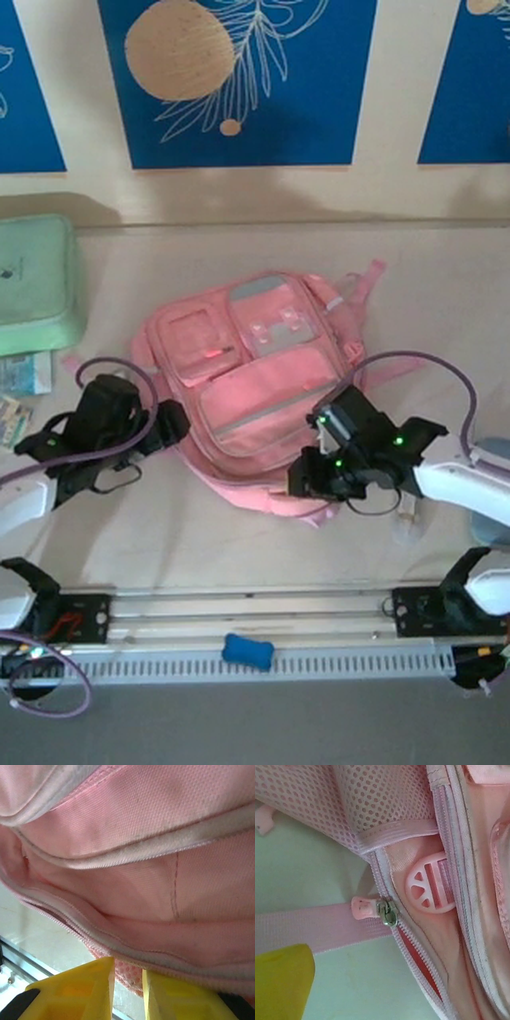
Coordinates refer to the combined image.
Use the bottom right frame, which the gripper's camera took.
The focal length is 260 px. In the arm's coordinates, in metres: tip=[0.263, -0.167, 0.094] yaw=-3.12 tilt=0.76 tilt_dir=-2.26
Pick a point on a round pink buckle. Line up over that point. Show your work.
Round pink buckle: at (432, 890)
Going straight down, the gripper lands at: (361, 929)
Error right in the picture ≈ 0.030 m
Error up in the picture ≈ 0.023 m
Picture right, in the arm's axes = (cos(yaw), sin(yaw)) = (cos(-3.12), sin(-3.12)) = (-1.000, -0.022)
Picture up, in the arm's axes = (-sin(yaw), cos(yaw)) = (0.022, -1.000)
Move = error right × picture right + error up × picture up = 0.030 × (-1.000, -0.022) + 0.023 × (0.022, -1.000) = (-0.029, -0.024) m
Goal = tip + move = (0.263, -0.167) + (-0.029, -0.024) = (0.234, -0.191) m
Length of the move = √((-0.029)² + (-0.024)²) = 0.038 m
Lined up to begin with (within 0.02 m)? 0.038 ≥ 0.02, so no
